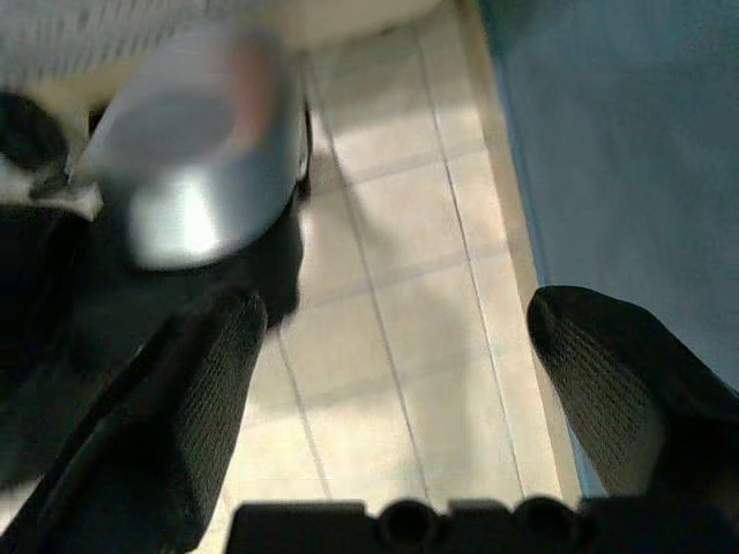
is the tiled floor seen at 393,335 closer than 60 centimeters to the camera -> No
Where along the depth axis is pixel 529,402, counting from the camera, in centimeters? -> 93.0 centimeters
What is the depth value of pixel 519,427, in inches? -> 36.8 inches
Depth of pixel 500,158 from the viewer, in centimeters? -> 77.3 centimeters
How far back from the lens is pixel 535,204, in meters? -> 0.723 meters
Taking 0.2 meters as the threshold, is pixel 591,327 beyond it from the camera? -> No
